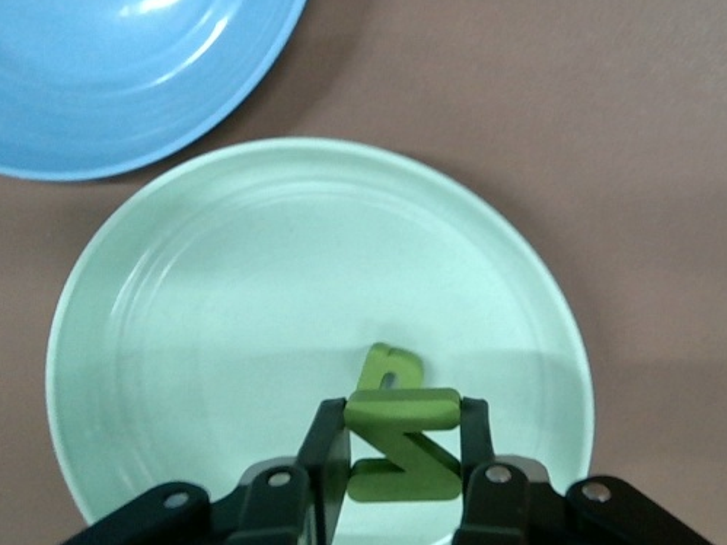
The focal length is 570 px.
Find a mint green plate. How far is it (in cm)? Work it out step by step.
Location: (228, 303)
Opposite edges: (52, 339), (565, 305)
Size in pixels = √((565 − 52)² + (339 − 305)²) = 514 px
Real size ≈ 18.3 cm
Distance from the camera = focal length × real size ÷ size in pixels = 570 × 18.3 ÷ 514 = 20.3 cm
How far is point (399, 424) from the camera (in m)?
0.146
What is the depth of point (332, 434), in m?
0.137
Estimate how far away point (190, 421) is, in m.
0.229
